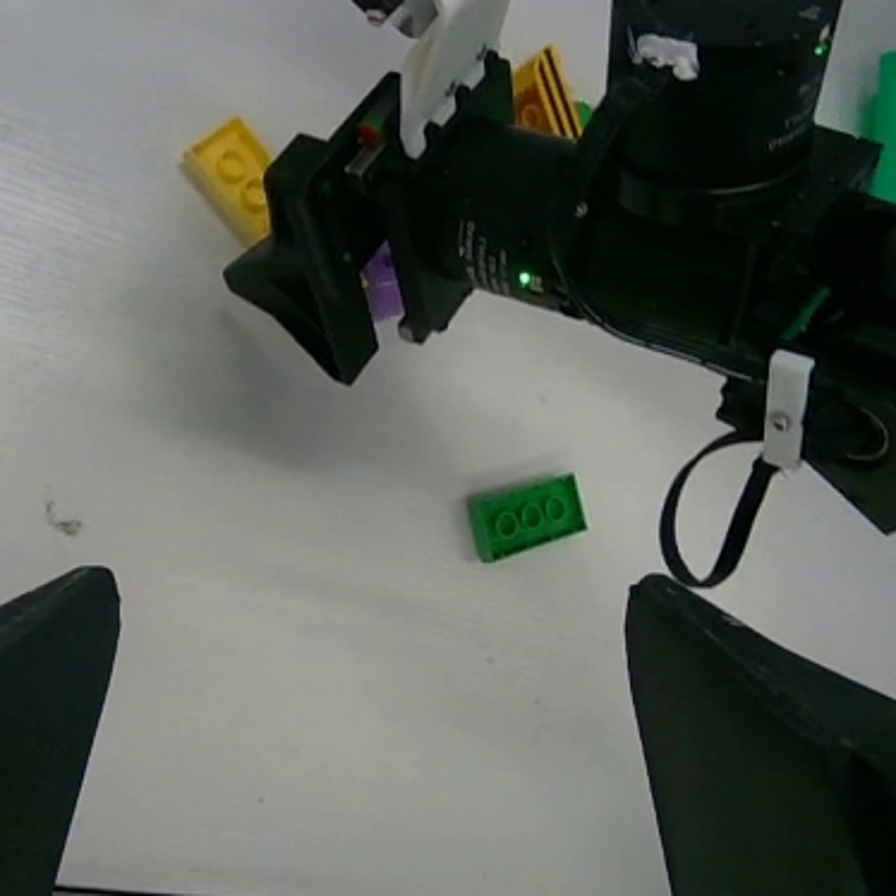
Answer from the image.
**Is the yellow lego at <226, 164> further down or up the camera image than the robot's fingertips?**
In the camera image, the yellow lego at <226, 164> appears further up.

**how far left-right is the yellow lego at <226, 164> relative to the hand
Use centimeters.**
The off-center distance of the yellow lego at <226, 164> from the gripper centerline is 7.3 centimeters left.

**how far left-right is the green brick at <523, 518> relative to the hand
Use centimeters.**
The off-center distance of the green brick at <523, 518> from the gripper centerline is 6.5 centimeters right.

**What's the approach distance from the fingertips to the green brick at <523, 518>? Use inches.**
The gripper's remaining advance to be level with the green brick at <523, 518> is 7.9 inches.

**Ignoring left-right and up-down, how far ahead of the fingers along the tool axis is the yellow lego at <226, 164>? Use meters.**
Along the gripper's pointing direction, the yellow lego at <226, 164> lies ahead of the fingertips by 0.290 meters.

